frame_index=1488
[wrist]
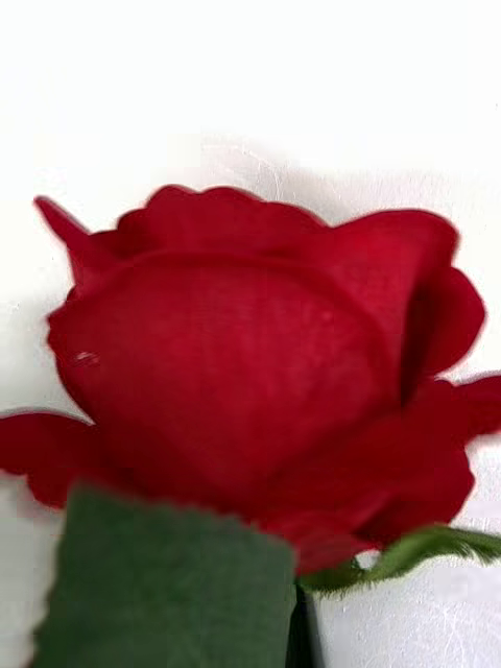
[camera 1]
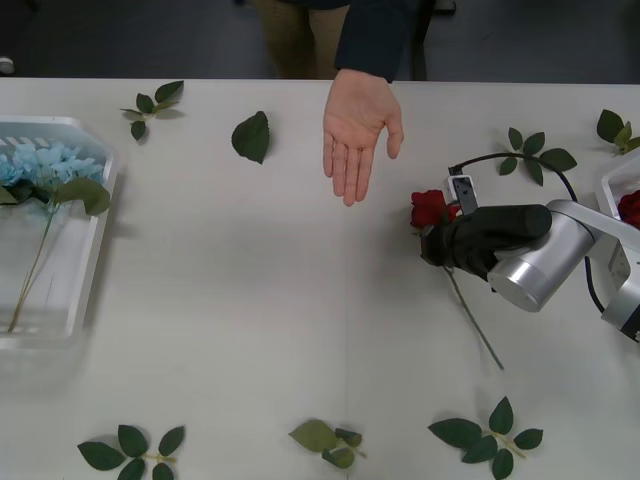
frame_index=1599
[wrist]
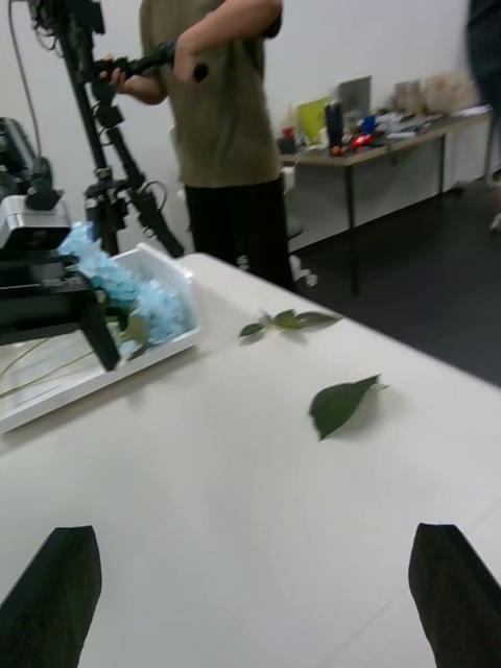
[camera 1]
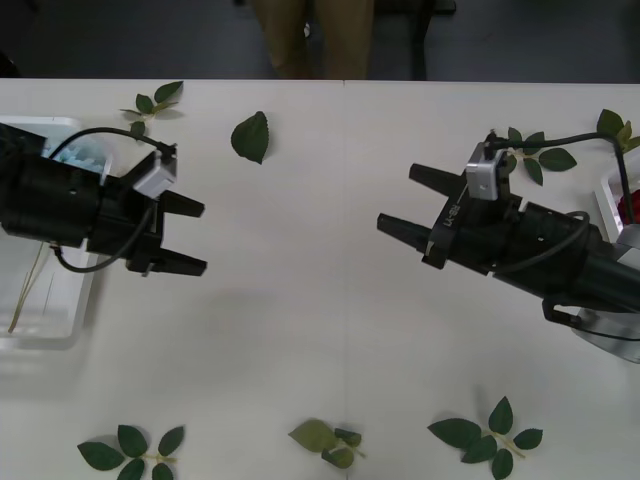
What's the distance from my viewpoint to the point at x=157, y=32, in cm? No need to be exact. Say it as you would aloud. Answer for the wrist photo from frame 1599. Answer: One hundred twelve centimetres.
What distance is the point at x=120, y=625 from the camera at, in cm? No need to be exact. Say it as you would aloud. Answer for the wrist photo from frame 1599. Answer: Thirty-two centimetres.
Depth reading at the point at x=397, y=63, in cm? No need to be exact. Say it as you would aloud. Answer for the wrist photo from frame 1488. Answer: Eleven centimetres.
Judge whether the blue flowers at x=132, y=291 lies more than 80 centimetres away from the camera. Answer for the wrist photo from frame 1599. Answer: No.
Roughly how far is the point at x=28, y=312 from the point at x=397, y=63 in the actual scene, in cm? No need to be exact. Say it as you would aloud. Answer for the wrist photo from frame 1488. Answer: Thirteen centimetres.
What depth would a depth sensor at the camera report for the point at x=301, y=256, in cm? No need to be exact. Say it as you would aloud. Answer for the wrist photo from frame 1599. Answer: Two hundred seventy-four centimetres.
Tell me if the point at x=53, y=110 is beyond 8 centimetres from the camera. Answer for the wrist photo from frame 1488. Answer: Yes.
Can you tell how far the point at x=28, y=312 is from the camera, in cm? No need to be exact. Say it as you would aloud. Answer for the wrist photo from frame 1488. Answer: Thirteen centimetres.
